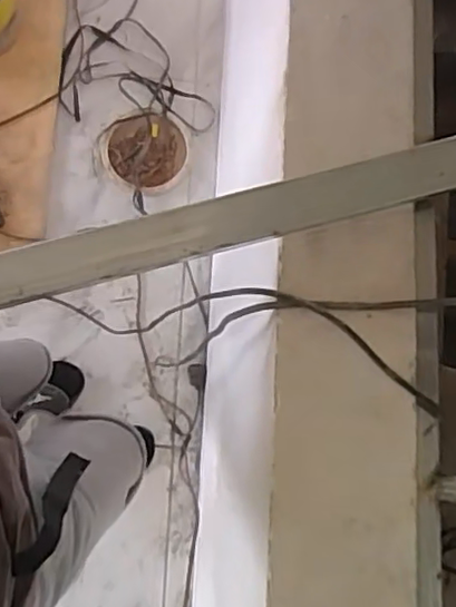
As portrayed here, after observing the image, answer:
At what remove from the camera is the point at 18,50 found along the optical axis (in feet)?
4.67

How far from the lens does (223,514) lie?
1148 millimetres

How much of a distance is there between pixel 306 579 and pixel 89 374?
0.78 meters

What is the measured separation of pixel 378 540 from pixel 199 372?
721mm

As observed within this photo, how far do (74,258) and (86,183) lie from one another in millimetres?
824

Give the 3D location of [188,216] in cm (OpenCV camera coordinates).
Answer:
(-3.9, -8.5, 64.2)

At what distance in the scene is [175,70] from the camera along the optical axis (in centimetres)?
146.5

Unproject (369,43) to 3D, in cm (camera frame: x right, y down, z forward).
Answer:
(15.3, -28.7, 73.8)

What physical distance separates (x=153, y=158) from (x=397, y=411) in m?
0.90

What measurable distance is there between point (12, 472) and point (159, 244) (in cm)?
24.1

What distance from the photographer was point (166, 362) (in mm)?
1392

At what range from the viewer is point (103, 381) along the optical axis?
1.37m

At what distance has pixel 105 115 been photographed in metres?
1.44

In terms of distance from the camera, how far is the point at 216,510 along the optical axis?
115.3 cm

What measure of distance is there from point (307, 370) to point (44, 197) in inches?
35.38

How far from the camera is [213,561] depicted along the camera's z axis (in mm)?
1147

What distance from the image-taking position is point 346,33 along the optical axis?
740 millimetres

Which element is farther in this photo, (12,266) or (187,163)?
(187,163)

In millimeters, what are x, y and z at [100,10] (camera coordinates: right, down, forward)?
(-289, -666, 1456)
